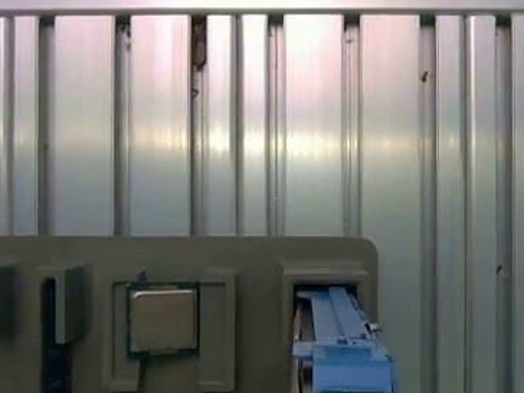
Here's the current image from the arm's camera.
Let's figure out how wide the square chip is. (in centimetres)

3.2

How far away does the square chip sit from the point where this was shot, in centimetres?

27.9

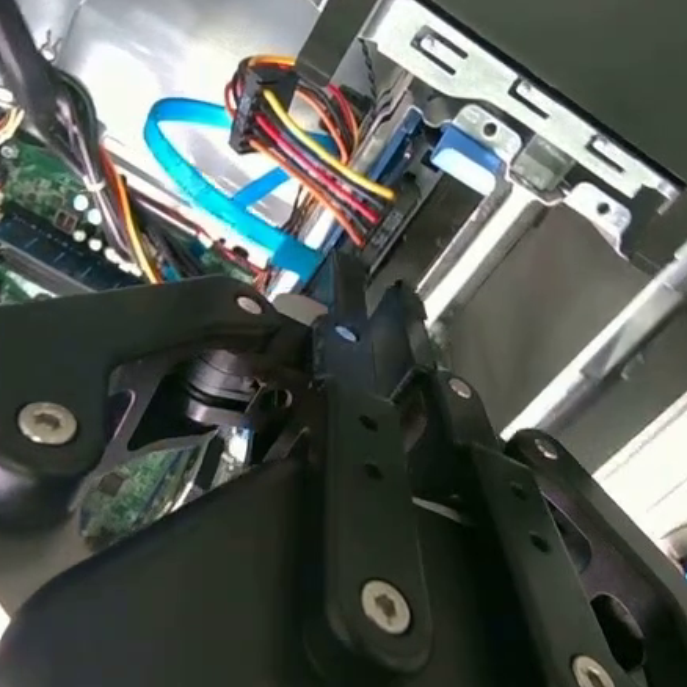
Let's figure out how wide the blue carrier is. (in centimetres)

1.1

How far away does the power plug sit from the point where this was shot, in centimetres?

16.3

